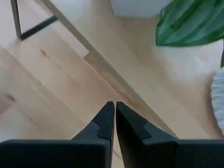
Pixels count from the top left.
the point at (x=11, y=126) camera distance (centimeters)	22.0
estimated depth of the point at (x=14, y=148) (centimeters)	3.3
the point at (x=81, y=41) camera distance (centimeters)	15.5
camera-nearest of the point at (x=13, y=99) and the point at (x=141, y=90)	point at (x=141, y=90)
